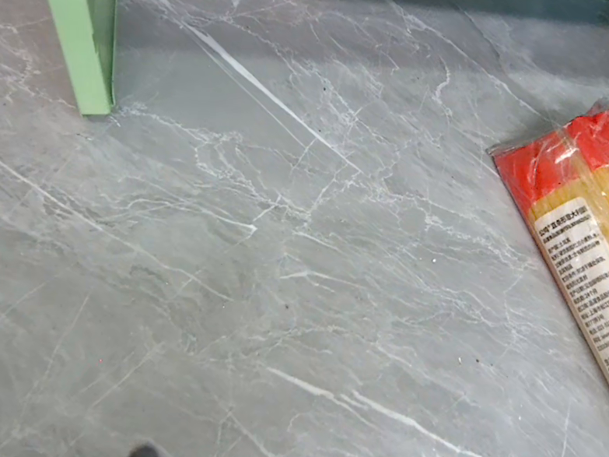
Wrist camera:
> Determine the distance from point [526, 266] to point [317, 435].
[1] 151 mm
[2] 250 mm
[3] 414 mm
1
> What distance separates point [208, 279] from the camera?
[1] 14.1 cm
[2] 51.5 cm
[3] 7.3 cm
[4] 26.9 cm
4
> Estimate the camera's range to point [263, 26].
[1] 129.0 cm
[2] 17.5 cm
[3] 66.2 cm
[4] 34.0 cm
4
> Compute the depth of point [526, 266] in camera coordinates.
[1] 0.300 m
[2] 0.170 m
1
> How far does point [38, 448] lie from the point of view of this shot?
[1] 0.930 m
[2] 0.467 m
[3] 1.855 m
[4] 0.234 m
4
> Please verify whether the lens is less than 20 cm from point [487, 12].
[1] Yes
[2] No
2
